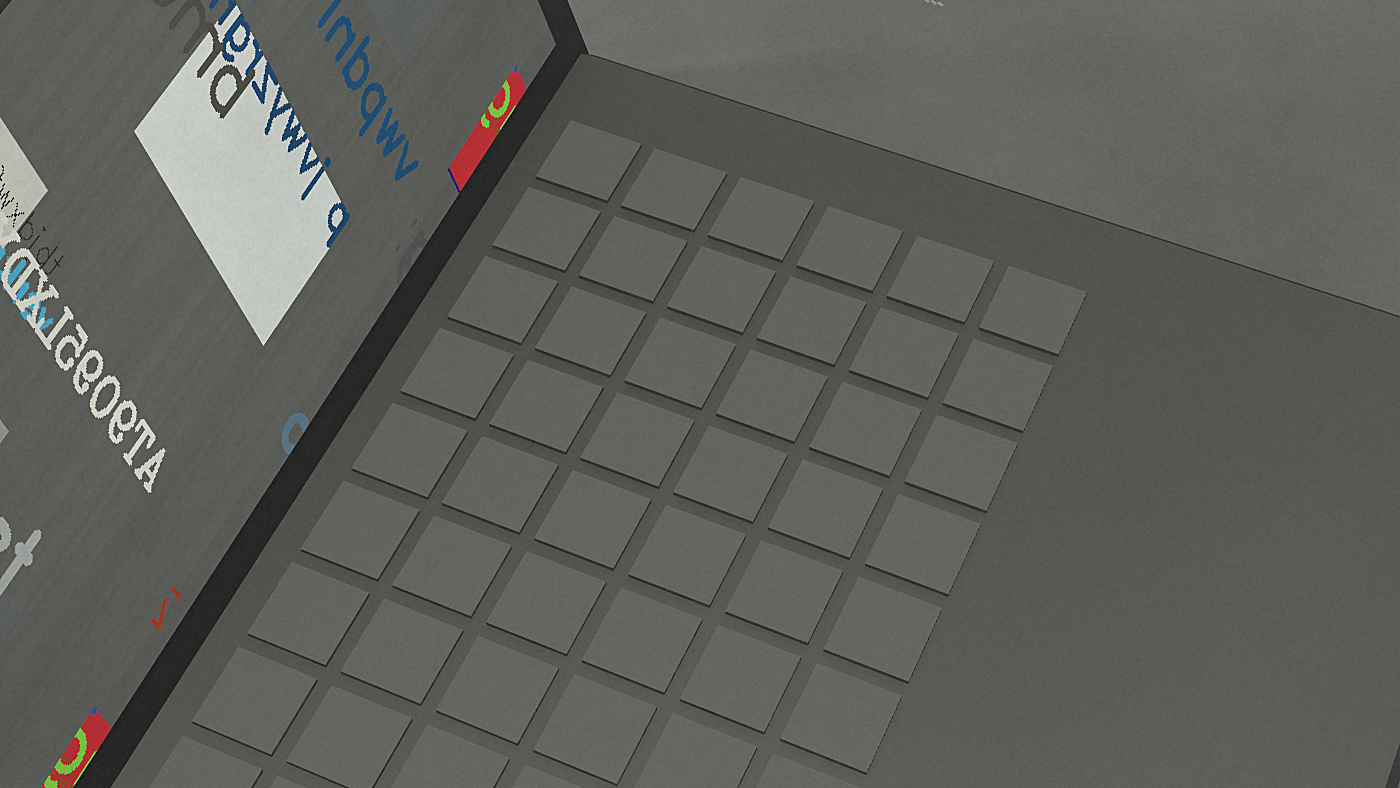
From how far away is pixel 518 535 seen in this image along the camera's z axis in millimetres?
451

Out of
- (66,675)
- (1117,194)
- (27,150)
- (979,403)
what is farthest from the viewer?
(1117,194)

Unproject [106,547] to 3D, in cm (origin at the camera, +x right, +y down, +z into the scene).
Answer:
(-9.9, 2.6, 41.3)

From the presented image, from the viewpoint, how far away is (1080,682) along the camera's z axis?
431 mm

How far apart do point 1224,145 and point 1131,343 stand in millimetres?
65

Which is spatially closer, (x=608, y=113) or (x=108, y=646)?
(x=108, y=646)

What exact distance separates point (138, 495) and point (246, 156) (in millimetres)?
61

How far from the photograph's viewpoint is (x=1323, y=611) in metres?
0.437

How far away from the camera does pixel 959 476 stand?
0.454m

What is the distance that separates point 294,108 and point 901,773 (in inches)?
6.17

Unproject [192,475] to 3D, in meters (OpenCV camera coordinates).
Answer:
(-0.088, 0.014, 0.429)

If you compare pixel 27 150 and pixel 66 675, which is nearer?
pixel 27 150

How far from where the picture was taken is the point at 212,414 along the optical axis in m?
0.431

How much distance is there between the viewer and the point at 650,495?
0.455 m

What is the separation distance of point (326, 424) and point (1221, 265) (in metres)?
0.175

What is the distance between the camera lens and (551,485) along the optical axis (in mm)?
457

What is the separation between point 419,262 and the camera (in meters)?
0.479

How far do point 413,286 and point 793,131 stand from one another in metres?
0.085

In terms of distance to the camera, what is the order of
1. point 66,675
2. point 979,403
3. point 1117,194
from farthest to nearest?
point 1117,194 → point 979,403 → point 66,675

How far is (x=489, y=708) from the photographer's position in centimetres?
43.1

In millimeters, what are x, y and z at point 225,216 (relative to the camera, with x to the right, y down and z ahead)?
(-81, -30, 425)

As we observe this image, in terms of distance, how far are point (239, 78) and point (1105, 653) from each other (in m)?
0.180

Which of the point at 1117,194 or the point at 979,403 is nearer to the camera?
the point at 979,403
